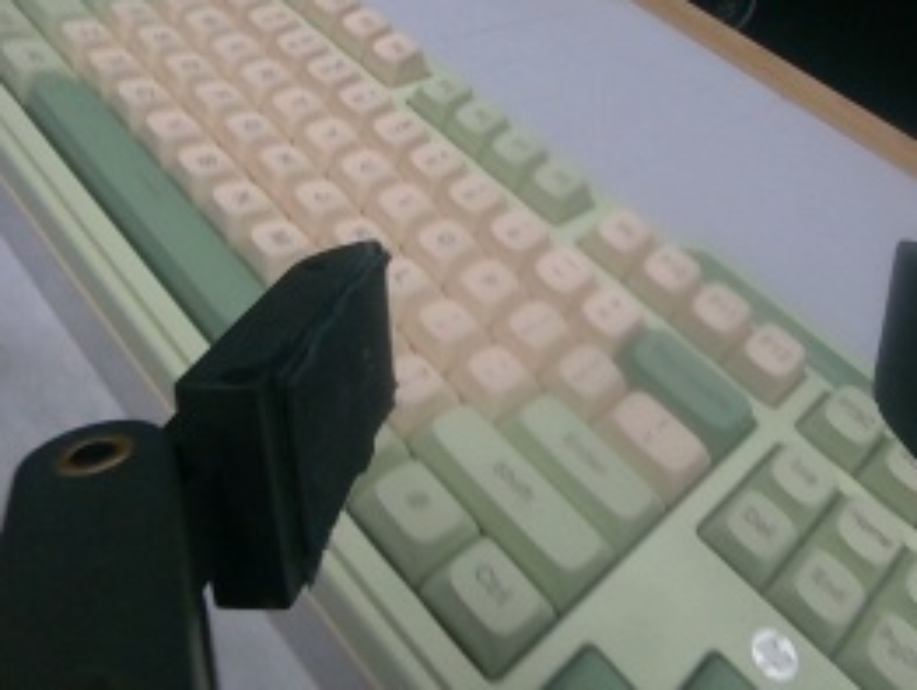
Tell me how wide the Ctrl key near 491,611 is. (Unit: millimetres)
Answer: 18 mm.
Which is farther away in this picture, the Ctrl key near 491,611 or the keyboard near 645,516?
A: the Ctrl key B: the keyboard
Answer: B
